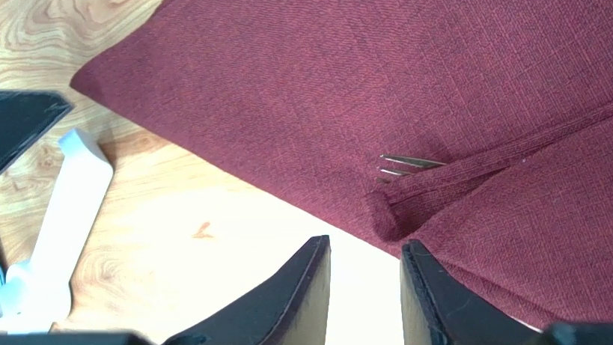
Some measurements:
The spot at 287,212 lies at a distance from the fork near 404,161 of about 7.9 centimeters.
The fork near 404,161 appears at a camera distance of 20.7 centimeters.
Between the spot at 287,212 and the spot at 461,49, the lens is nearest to the spot at 461,49.
